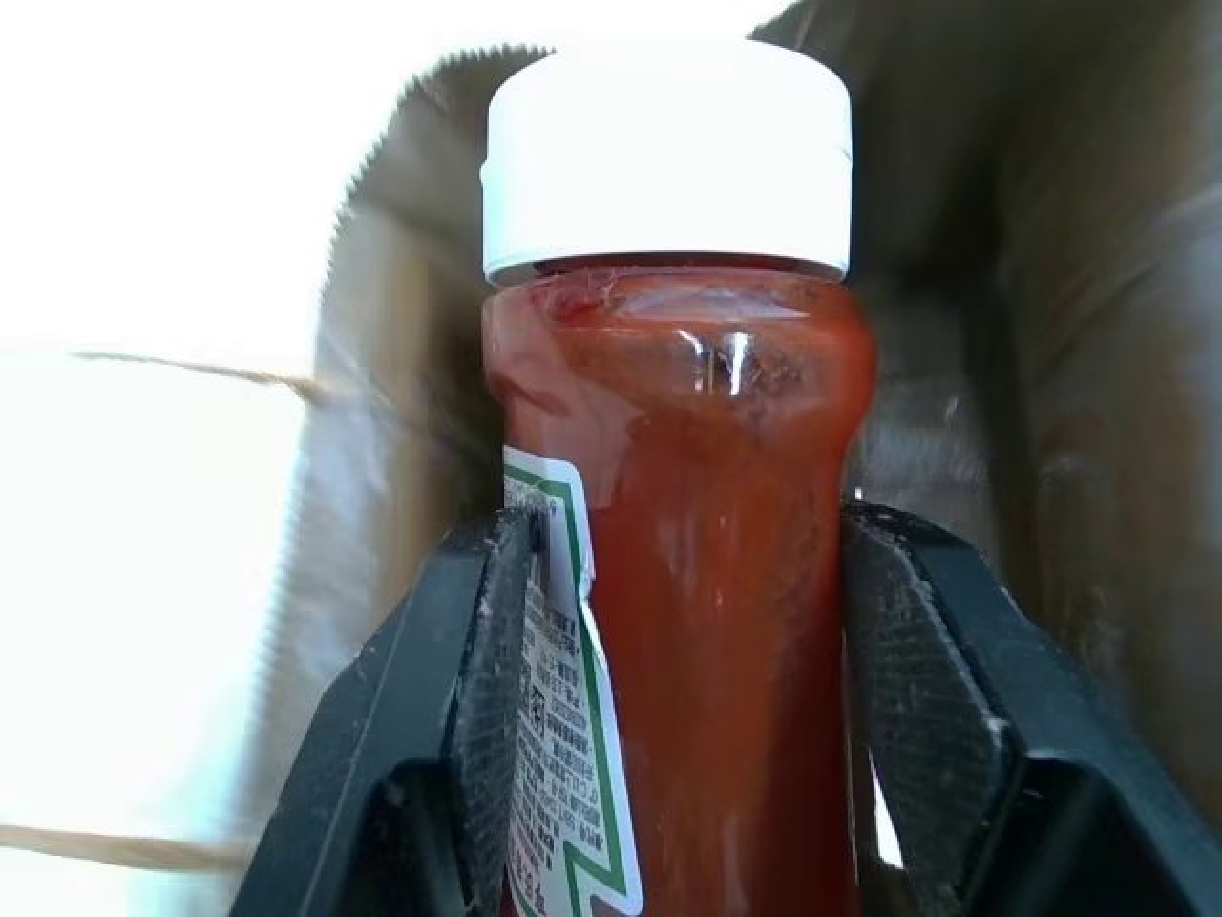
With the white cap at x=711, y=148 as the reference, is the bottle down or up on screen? Down
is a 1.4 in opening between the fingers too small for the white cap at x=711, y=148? No
